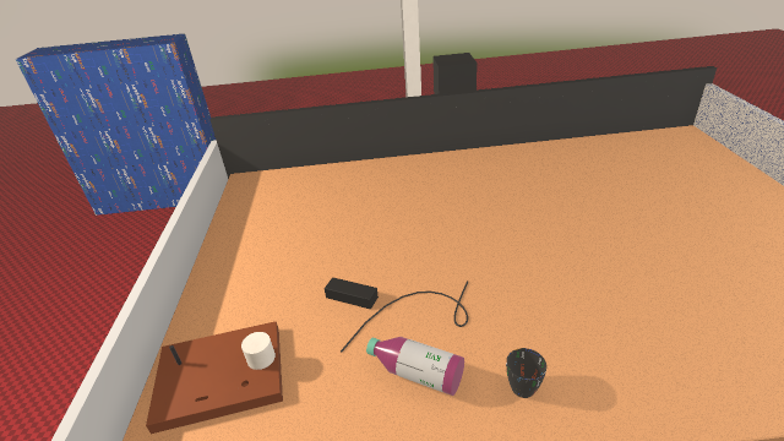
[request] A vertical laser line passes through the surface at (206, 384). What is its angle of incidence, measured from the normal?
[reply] around 0 deg
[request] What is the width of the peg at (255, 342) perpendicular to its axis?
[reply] around 1.9 in
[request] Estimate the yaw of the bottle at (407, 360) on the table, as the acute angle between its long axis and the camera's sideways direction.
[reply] around 27 deg
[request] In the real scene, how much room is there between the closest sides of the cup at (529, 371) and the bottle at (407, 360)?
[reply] around 2.7 in
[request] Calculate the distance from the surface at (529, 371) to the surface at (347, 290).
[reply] around 15.1 in
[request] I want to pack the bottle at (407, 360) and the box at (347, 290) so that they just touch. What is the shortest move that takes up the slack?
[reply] around 4.3 in
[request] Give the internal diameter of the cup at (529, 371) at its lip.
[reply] around 2.4 in
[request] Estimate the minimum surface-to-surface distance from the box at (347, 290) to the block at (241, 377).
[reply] around 4.6 in
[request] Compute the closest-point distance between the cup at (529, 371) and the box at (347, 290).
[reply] around 11.8 in
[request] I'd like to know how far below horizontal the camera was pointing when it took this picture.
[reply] around 35 deg
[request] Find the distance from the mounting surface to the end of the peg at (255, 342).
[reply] around 1.7 in
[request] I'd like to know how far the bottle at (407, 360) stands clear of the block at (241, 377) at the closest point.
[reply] around 6.1 in
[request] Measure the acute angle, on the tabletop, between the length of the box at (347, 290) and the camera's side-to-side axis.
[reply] around 23 deg
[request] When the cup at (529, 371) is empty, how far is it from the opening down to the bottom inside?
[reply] around 2.3 in
